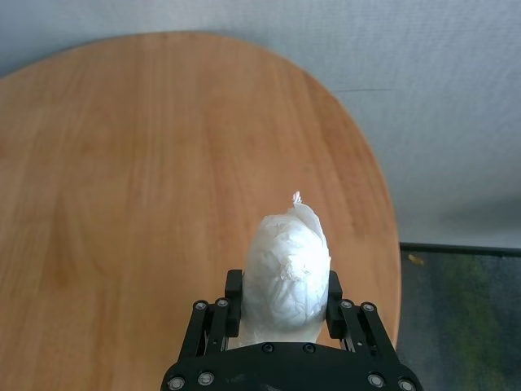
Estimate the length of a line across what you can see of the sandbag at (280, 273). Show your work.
Actual span ≈ 3.7 cm
Edges: (246, 266), (328, 283)
Span in the image = √((328 - 246)² + (283 - 266)²) = 84 px
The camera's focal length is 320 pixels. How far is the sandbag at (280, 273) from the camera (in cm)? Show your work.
Distance = focal length · actual span / span in the image = 320 · 3.7 / 84 = 14.1 cm
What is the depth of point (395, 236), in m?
0.25
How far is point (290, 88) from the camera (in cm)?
34.7
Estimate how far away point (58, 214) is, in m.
0.31
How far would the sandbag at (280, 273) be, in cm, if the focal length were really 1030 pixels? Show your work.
Distance = focal length · actual span / span in the image = 1030 · 3.7 / 84 = 45.4 cm
